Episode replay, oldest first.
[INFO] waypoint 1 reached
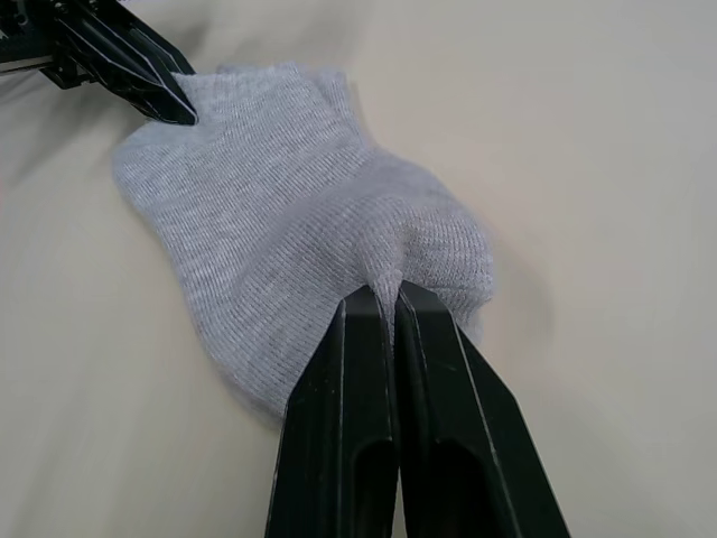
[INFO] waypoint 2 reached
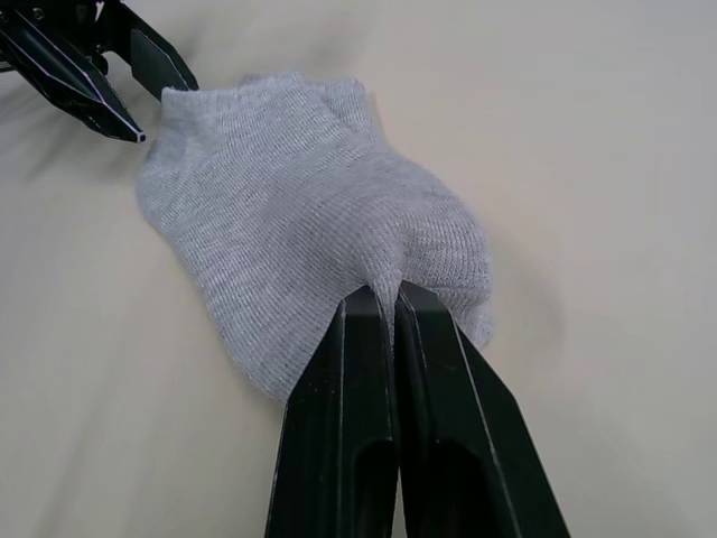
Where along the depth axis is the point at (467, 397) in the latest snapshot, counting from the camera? The camera is 6.3 cm from the point at (467, 397) in the latest snapshot.
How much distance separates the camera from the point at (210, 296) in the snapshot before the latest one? Approximately 13.2 cm.
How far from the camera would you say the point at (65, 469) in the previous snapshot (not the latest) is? About 14.2 cm.
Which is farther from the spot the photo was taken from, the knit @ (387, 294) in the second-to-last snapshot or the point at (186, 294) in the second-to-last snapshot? The point at (186, 294) in the second-to-last snapshot sits farther back.
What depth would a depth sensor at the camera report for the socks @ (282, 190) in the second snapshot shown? It's about 14.7 cm away.
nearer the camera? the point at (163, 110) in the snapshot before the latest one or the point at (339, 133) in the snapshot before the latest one The point at (339, 133) in the snapshot before the latest one is nearer the lens.
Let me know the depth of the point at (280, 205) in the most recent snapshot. Close to 14.1 cm.
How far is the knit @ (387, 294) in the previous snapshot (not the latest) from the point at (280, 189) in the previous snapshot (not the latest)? I get 7.8 cm.
